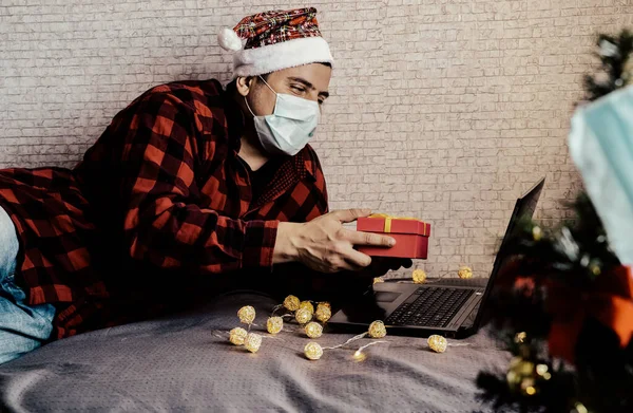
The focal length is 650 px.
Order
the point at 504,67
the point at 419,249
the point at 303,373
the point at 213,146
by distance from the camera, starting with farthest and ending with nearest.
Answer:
the point at 504,67, the point at 213,146, the point at 419,249, the point at 303,373

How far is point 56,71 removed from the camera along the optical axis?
5.83 feet

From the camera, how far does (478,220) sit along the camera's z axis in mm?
1746

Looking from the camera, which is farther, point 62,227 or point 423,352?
point 62,227

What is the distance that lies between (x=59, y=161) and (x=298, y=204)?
2.33ft

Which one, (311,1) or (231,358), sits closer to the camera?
(231,358)

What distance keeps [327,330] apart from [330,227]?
19 cm

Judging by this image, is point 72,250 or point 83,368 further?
point 72,250

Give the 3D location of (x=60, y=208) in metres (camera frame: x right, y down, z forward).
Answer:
(-0.53, 0.00, 1.34)

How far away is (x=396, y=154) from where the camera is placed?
68.8 inches

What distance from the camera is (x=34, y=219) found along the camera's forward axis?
128 cm

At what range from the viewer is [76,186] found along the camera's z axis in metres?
1.43

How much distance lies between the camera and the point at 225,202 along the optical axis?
1478mm

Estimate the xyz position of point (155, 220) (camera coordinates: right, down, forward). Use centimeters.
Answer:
(-30, 3, 120)

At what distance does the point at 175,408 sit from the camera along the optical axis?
848 millimetres

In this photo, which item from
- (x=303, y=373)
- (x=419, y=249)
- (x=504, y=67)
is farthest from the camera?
(x=504, y=67)

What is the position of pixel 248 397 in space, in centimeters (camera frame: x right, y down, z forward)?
(-9, 25, 86)

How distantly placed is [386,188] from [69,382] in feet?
3.43

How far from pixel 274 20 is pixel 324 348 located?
840 millimetres

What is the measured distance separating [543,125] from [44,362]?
1.32 metres

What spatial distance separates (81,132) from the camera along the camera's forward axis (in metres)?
1.80

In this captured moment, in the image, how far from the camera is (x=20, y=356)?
3.66 feet

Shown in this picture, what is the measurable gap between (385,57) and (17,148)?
1048 mm
